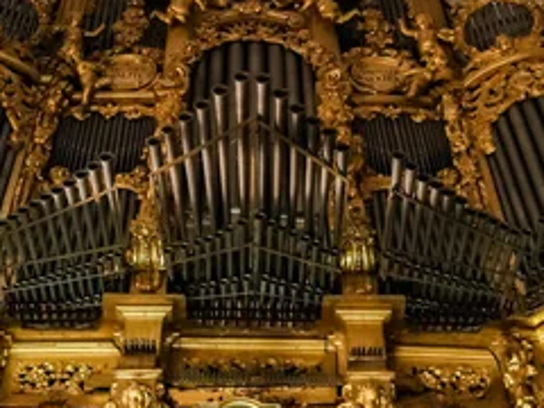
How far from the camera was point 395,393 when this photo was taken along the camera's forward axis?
6349 mm

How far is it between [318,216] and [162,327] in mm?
1306

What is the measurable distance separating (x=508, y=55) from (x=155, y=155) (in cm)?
335

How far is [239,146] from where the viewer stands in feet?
22.7

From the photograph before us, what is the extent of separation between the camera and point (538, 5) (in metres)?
9.03

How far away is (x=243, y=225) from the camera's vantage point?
646 centimetres

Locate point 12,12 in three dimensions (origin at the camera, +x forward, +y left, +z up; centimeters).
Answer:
(917, 245, 180)

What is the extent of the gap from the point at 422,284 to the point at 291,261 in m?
0.91

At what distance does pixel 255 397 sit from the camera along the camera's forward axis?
6.19m

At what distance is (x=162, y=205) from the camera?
671cm

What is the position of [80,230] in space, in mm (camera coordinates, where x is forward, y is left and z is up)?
(6774, 1318, -177)

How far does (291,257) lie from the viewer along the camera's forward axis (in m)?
6.49

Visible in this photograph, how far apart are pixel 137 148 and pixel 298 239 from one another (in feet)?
6.90

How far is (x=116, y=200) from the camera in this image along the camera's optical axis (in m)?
6.89

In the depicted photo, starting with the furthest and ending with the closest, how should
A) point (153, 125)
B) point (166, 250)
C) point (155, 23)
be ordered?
point (155, 23) → point (153, 125) → point (166, 250)

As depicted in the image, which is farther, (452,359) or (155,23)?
(155,23)

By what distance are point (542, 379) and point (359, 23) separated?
463 centimetres

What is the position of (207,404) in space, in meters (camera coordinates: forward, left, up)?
(6.22, 0.41, -1.25)

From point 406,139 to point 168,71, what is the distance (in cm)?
214

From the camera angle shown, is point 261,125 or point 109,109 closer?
point 261,125

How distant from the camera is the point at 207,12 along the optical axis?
9.33 meters

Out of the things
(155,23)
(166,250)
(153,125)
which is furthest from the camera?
(155,23)

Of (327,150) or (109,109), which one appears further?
(109,109)
